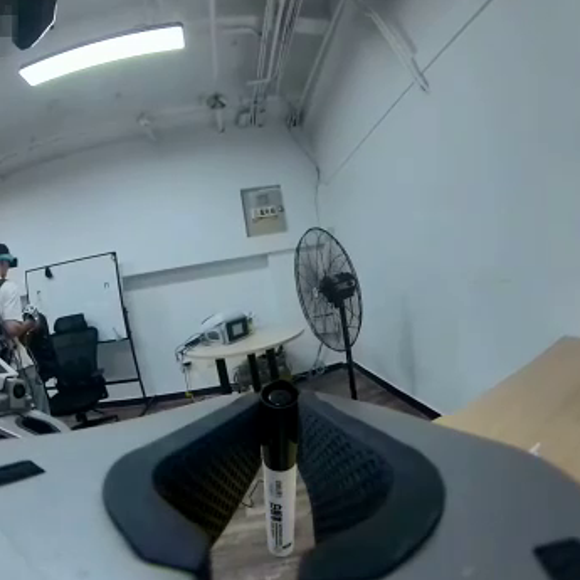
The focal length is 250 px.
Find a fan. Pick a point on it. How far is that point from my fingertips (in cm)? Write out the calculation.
Where the fingertips would meet: pixel (264, 384), depth ≈ 10.7 cm
Fan: pixel (330, 293), depth ≈ 154.1 cm
Ahead = object depth - fingertip depth = 154.1 - 10.7 = 143.4 cm
Right of the fingertips ≈ 31.8 cm
Down from the fingertips ≈ 11.9 cm
Straight-line distance = sqrt(ahead^2 + right^2 + down^2) = sqrt(143.4^2 + 31.8^2 + 11.9^2) = 147.4 cm
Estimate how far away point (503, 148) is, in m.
0.797
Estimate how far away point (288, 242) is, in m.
2.804
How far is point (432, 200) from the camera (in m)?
1.286
